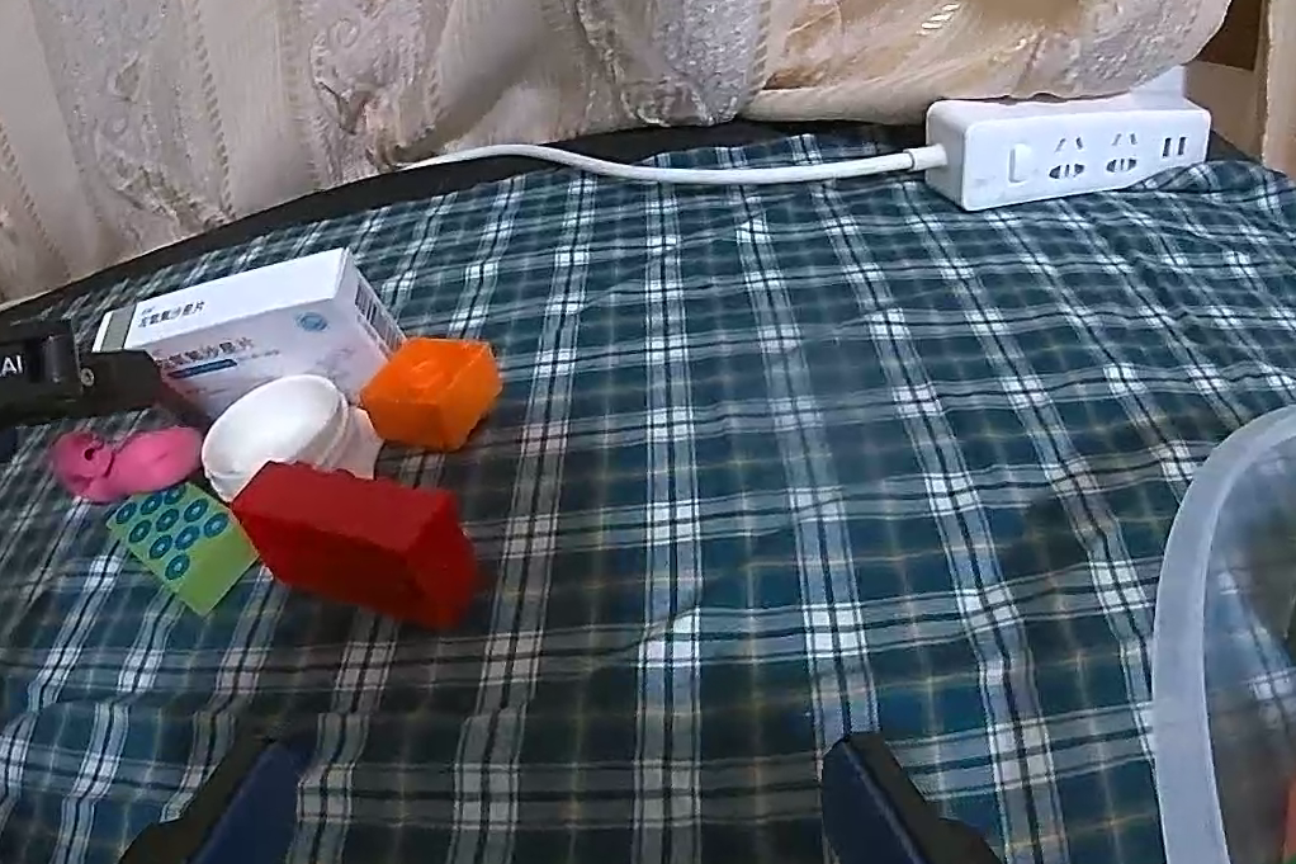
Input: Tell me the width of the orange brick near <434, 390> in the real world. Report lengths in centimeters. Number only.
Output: 4.2
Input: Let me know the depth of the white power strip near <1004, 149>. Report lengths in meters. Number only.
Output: 0.271
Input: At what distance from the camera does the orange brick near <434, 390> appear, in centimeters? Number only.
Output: 23.2
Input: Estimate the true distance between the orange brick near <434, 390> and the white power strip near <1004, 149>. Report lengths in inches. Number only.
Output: 10.4
